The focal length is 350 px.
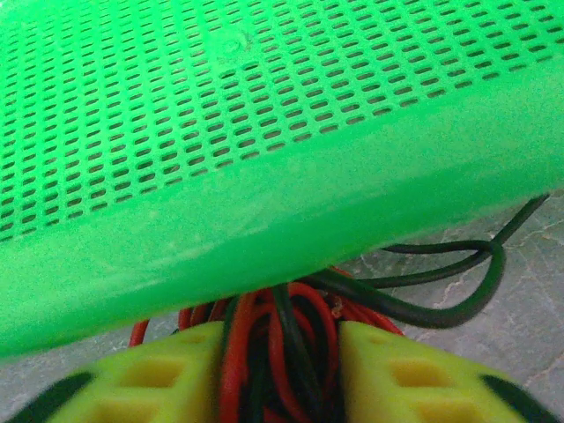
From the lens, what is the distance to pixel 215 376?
0.081 m

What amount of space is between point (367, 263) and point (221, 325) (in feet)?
0.208

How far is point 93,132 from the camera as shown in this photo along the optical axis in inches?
6.55

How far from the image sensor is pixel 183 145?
0.506 feet

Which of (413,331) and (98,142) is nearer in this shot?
(413,331)

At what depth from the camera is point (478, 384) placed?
0.199ft

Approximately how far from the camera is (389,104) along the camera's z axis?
0.475 ft

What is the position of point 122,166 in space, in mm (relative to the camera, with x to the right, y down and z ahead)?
(-74, -19, 155)

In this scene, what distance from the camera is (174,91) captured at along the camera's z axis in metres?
0.166

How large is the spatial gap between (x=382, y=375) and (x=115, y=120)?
162 millimetres

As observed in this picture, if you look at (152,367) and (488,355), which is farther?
(488,355)

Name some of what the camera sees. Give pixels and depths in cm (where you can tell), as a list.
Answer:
- cables [303, 305]
- desk [529, 308]: 11.6 cm
- green basket [263, 177]

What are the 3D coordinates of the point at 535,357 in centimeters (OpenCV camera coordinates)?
(8.1, 4.8, 11.1)

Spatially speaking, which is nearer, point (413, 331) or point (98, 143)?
point (413, 331)

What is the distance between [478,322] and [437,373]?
5.9cm

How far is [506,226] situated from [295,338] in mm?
92

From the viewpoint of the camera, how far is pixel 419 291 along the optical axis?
12.3cm

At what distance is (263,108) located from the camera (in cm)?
15.5
